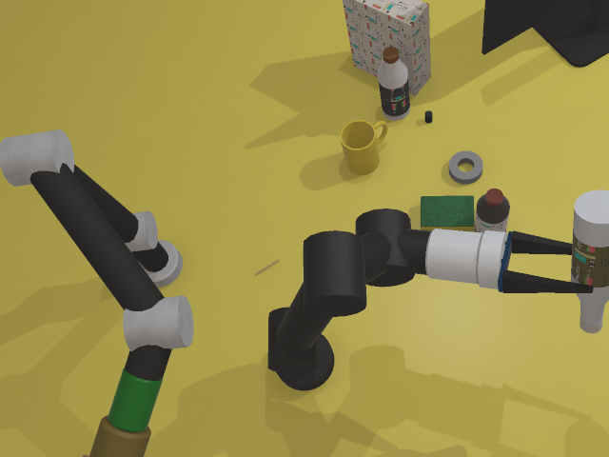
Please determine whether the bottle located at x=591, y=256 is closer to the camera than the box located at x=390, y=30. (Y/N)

Y

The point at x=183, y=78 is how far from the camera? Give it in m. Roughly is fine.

1.7

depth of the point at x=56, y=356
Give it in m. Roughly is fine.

1.4

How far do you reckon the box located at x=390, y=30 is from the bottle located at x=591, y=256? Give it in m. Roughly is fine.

0.7

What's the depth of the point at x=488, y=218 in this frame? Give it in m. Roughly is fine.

1.3

